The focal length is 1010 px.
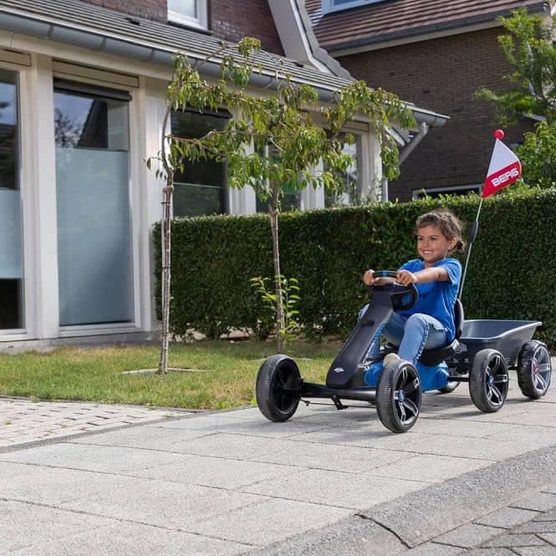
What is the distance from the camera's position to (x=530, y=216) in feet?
37.4

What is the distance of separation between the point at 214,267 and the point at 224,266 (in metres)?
0.18

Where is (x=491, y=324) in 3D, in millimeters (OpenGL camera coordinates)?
(1575, -347, -7500)

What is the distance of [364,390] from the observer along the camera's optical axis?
6137mm

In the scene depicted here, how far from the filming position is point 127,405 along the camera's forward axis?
7.63 meters

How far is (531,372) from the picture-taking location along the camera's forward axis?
7.30 meters

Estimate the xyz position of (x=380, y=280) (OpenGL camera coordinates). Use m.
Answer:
(0.64, -0.02, -6.32)

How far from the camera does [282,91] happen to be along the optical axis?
34.7 feet

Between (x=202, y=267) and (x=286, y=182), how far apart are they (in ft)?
12.3

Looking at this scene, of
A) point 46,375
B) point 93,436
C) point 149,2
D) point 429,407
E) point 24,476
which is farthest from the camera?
point 149,2

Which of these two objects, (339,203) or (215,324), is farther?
(339,203)

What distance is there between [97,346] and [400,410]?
7.94 metres

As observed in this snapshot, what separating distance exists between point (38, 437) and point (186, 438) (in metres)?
0.98

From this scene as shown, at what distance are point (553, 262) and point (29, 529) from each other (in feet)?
27.8

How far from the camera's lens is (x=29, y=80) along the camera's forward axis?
1291 centimetres

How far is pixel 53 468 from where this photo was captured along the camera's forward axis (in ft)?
16.8

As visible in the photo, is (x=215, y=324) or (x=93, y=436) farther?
(x=215, y=324)

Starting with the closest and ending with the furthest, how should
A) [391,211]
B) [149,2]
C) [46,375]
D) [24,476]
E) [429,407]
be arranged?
[24,476]
[429,407]
[46,375]
[391,211]
[149,2]

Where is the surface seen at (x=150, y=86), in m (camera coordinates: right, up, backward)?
(-1.82, 2.74, -14.54)

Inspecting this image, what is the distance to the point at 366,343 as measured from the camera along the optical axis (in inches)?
246

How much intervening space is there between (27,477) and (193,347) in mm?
8141

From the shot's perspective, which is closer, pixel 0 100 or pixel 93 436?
pixel 93 436

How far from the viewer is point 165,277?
9623 millimetres
